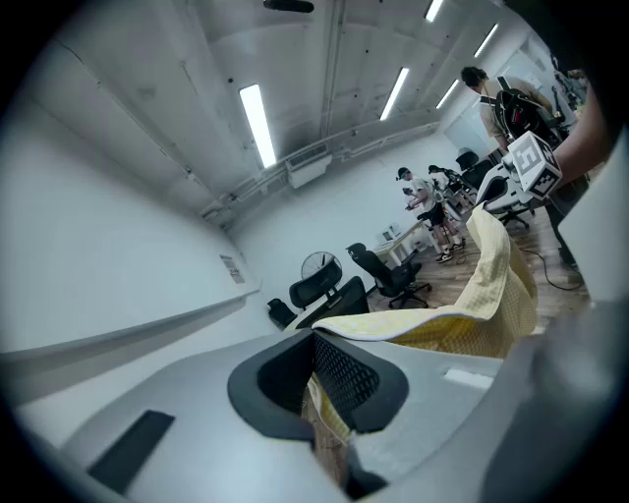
Find the real distance, not the image one, between point (393,165) and point (243,149). Roughly is fine. -> 4.2 meters
Depth reading at point (206,217)? Roughly is fine. -> 2.4 meters
Check the photo: how much farther is point (398,159) than point (294,241)? Roughly is fine. -> 0.6 meters
Would you say point (393,165) is behind point (418,297), depth-wise, from the camera's view? Write 1 for yes and 0 for no. -> 1
what's the real distance point (398,159) to point (431,153)
Roughly is fine. -> 1.9 meters
I'd like the distance from the camera to point (243,149). Roughly is fine. -> 1.8 meters
